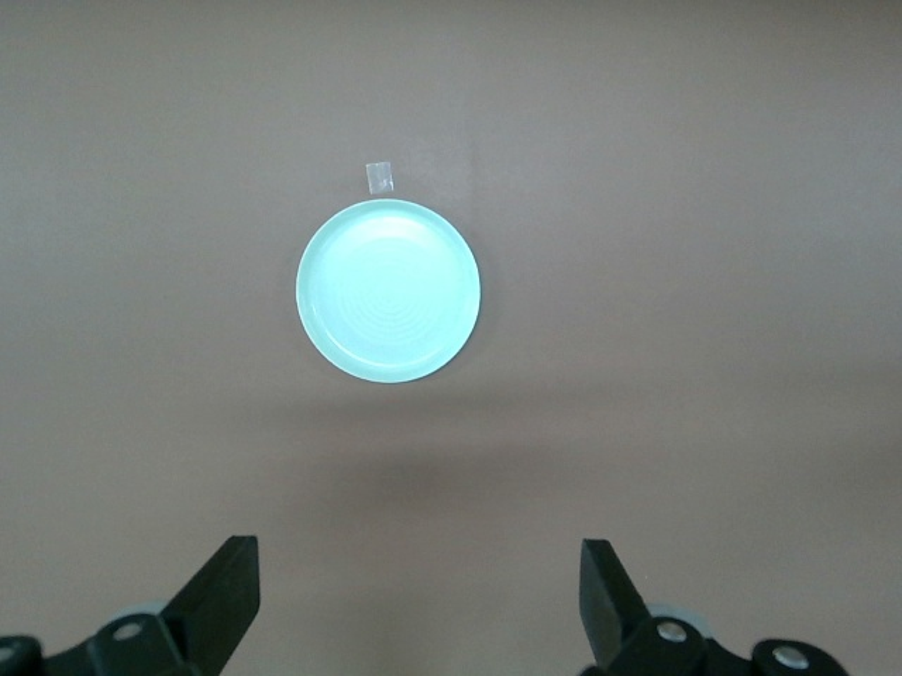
what sideways move puts the gripper in line with the green plate seen at (391, 292)? No need to be exact. Tell me briefly.
=> 0.06 m left.
Give me the depth of the green plate seen at (391, 292). No need to be exact. Tell me briefly.
=> About 0.56 m from the camera.
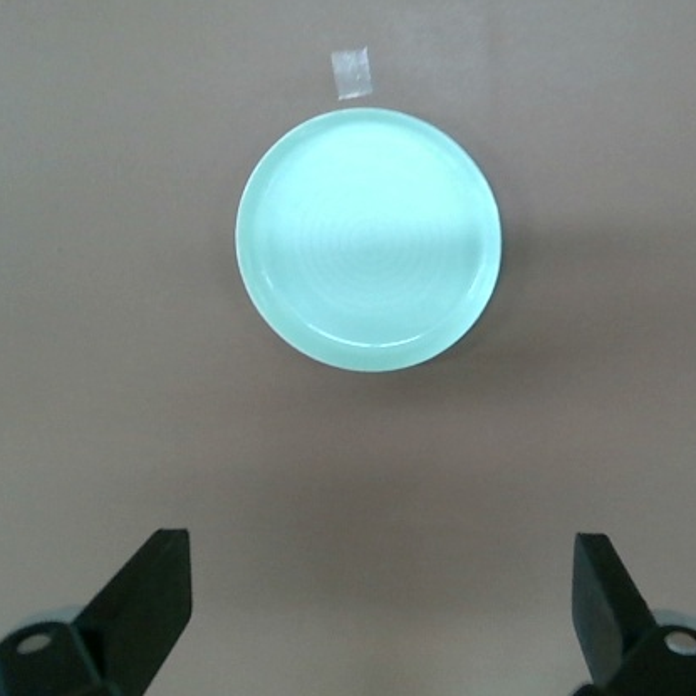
what sideways move puts the gripper in line with the green plate seen at (368, 237)? No need to be exact. Tell me briefly.
=> 0.03 m left.
Give me the depth of the green plate seen at (368, 237). No need to be exact. Tell me briefly.
=> About 0.46 m from the camera.
